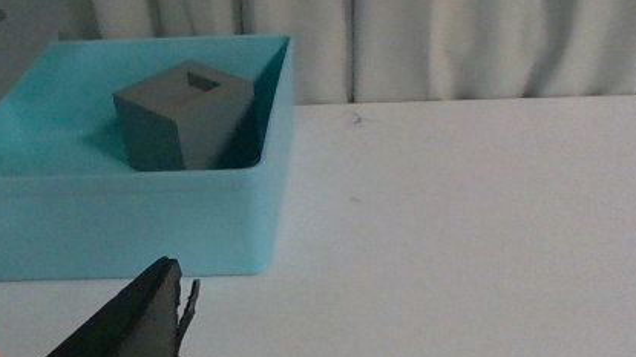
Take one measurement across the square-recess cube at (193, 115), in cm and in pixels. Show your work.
True span ≈ 11.4 cm
Edge pixels: (119, 118), (248, 113)
Apparent span = √((248 - 119)² + (118 - 113)²) = 129 px
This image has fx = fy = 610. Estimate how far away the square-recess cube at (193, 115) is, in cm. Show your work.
Distance = focal length · true span / apparent span = 610 · 11.4 / 129 = 53.9 cm
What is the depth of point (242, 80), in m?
0.562
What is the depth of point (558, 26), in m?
0.649
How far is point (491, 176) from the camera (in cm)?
56.8
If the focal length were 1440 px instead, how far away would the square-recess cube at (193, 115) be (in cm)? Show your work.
Distance = focal length · true span / apparent span = 1440 · 11.4 / 129 = 127.3 cm
